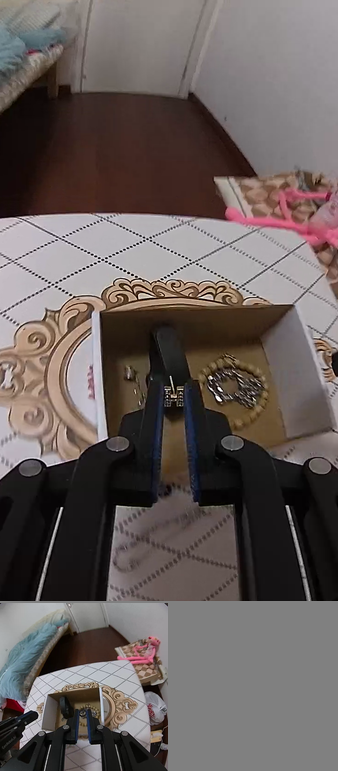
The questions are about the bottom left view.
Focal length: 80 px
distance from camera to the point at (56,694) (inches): 10
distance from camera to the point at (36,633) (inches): 50
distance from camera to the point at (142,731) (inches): 6
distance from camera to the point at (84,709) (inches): 10
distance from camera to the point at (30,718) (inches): 5
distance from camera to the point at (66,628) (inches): 53
